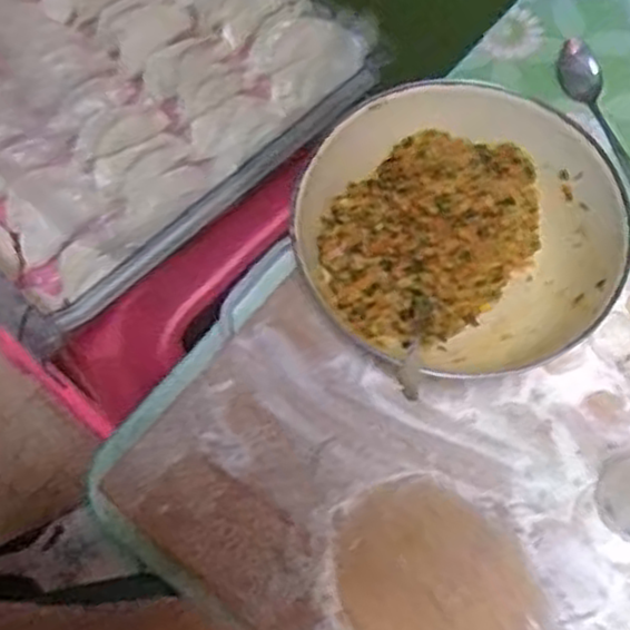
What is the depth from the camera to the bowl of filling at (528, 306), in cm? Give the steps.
Edges: (291, 227), (629, 227)
Real size parallel to the image plane ≈ 22.8 cm
Size in the image = 629 - 291 = 338 px
Focal length ≈ 810 px
Depth = focal length × real size / size in the image = 810 × 22.8 / 338 = 54.6 cm
